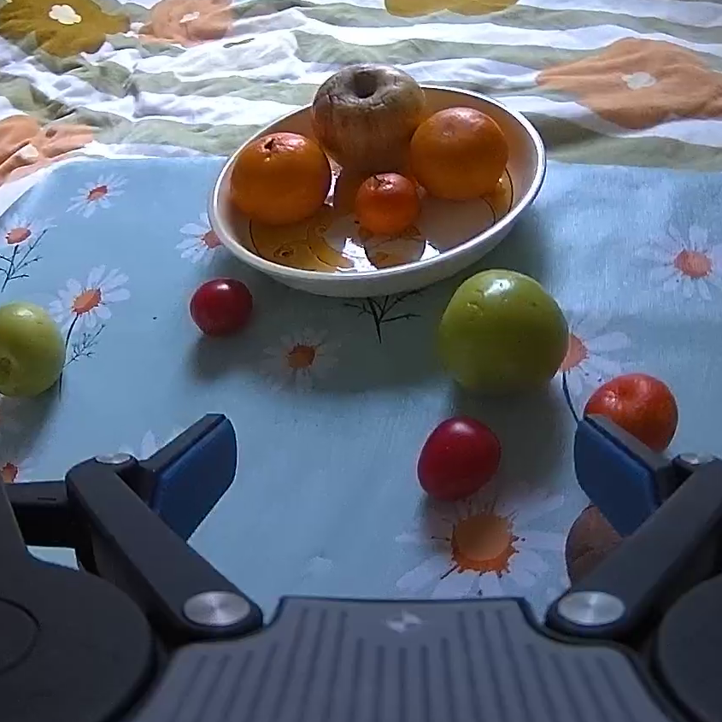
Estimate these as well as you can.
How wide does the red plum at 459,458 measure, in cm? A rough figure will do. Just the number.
3

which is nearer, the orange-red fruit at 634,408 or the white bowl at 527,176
orange-red fruit

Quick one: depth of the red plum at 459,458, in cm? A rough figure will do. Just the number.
24

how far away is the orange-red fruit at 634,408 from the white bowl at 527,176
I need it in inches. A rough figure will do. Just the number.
7

